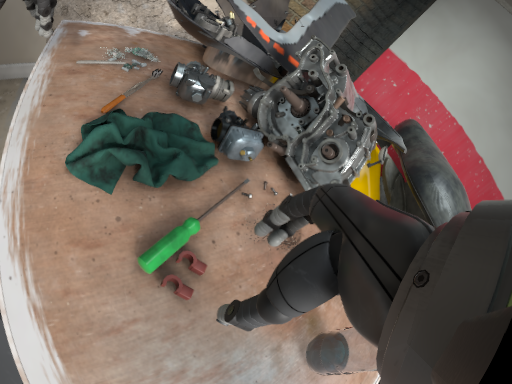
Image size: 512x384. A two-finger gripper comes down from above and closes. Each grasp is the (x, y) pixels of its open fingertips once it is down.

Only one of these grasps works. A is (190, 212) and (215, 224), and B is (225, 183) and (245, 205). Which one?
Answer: A

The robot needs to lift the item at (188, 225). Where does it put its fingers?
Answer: [[197, 207], [212, 224]]

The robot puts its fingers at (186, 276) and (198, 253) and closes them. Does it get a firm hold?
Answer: Yes

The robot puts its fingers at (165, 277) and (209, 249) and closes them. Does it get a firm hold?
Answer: No

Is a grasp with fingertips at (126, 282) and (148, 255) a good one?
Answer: No

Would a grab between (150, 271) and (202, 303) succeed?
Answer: No

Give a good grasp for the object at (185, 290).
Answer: [[167, 302], [184, 274]]

